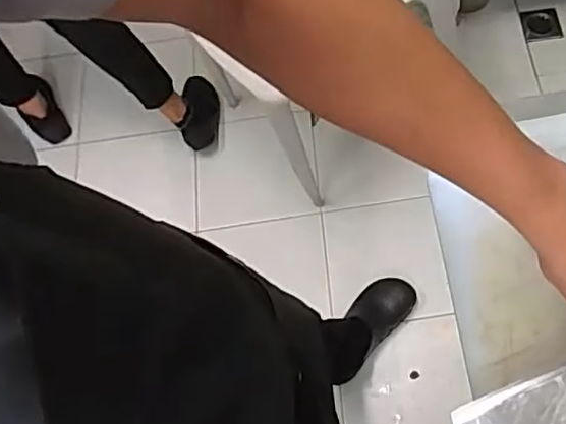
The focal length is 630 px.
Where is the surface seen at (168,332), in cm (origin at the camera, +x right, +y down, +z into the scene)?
(-5.5, 6.2, 33.8)

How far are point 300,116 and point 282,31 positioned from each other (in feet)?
4.32

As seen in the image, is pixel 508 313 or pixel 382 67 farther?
pixel 508 313

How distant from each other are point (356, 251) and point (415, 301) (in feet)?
0.63

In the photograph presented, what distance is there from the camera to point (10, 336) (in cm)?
25.2

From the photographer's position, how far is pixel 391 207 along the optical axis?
144.7 centimetres

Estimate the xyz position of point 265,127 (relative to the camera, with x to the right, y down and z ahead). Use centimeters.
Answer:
(-3.4, -21.1, 161.7)

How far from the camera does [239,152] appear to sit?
1614 mm

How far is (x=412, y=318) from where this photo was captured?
1328 mm

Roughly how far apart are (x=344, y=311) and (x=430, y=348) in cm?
20.0

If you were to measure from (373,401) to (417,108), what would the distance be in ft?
3.52

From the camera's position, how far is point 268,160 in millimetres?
1584

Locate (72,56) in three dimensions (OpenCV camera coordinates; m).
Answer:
(-0.557, -0.428, 1.898)

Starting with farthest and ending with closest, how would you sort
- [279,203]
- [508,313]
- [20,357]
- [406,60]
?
[279,203] > [508,313] > [406,60] > [20,357]

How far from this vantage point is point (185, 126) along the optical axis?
1552 millimetres

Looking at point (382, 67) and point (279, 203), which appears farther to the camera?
point (279, 203)

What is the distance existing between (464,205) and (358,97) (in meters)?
0.23

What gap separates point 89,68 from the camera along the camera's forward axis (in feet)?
6.29

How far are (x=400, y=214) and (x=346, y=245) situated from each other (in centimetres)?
14.5

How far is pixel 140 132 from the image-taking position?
1652mm

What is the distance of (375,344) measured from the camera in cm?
127.6

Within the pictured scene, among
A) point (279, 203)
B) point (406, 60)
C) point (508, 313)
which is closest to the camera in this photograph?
point (406, 60)
